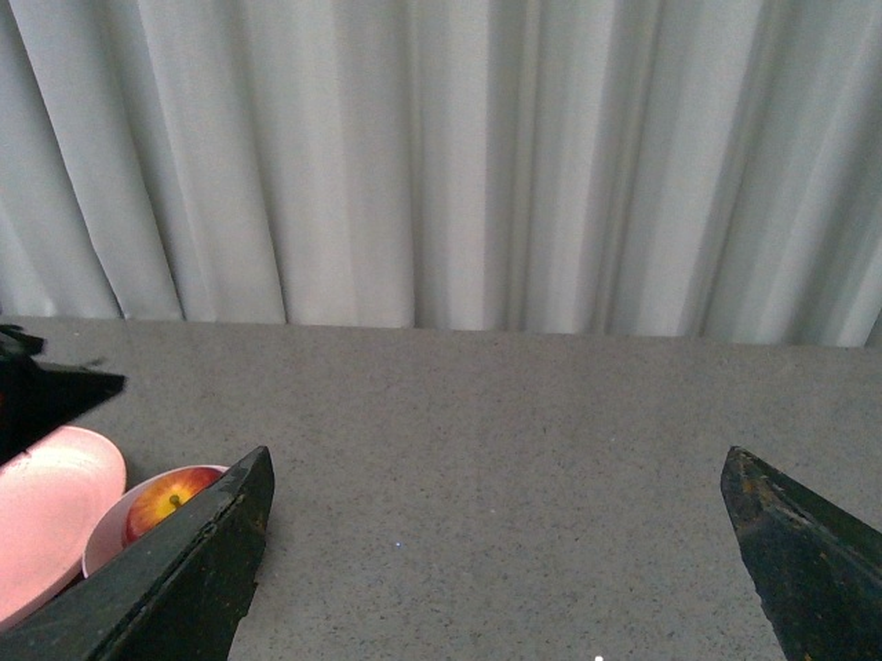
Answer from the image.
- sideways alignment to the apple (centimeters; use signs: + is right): -20.2
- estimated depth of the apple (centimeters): 39.7
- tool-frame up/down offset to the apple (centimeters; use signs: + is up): -22.4
